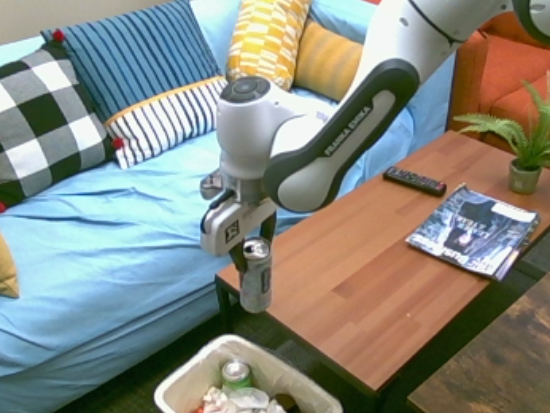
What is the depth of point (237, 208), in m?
0.941
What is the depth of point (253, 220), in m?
0.993
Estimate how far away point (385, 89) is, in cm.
74.5
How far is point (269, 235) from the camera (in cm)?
107.6
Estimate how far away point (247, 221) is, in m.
0.979
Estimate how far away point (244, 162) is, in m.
0.894
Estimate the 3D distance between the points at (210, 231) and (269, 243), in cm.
17.7
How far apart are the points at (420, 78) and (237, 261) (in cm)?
46.8
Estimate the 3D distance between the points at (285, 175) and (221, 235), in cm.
18.8
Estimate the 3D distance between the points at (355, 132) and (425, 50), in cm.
12.8
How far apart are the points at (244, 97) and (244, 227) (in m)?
0.228
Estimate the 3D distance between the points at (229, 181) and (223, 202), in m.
0.032
